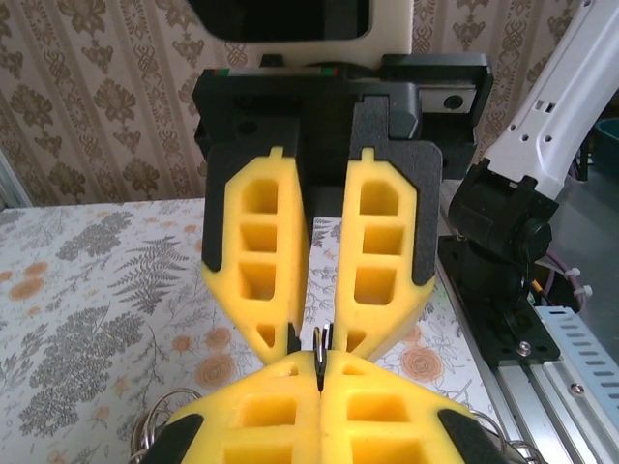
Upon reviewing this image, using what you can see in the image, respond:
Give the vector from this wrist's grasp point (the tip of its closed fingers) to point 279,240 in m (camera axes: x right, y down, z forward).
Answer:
(-0.011, -0.032, 0.011)

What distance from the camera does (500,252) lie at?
34.5 centimetres

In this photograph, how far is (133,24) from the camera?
0.548 meters

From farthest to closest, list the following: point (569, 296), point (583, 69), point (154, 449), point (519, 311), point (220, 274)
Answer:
point (569, 296)
point (519, 311)
point (583, 69)
point (220, 274)
point (154, 449)

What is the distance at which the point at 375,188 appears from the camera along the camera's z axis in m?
0.108

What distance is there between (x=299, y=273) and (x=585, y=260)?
496 millimetres

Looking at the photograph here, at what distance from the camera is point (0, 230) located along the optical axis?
0.605 metres

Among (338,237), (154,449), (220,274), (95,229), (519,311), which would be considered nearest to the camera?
(154,449)

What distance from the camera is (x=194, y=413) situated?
6.5cm

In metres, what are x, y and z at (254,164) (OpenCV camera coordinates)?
(-0.017, -0.020, 0.110)

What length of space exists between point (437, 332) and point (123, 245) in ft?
1.473

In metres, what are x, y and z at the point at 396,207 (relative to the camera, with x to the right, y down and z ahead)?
(0.024, -0.007, 0.107)

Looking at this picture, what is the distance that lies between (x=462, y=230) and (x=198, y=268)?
0.331 metres

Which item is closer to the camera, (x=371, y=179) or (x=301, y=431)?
(x=301, y=431)

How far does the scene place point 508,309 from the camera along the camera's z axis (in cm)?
39.4

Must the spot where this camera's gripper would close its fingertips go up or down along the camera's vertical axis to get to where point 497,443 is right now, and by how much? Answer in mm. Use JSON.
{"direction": "down", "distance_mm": 136}

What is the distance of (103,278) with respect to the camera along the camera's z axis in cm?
49.4

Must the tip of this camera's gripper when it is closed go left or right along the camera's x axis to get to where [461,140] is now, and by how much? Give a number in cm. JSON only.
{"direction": "right", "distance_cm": 5.1}

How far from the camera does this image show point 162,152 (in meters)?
0.667

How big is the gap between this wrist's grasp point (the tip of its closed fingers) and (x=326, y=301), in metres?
0.351

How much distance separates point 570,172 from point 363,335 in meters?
0.662

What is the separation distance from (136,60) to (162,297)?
1.230 feet

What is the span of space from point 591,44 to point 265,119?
32.1 cm

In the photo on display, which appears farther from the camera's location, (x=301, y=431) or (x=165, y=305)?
(x=165, y=305)

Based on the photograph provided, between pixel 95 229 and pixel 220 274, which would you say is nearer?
pixel 220 274

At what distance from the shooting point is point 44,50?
570 mm

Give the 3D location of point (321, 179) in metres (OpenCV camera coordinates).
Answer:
(0.003, -0.021, 0.148)
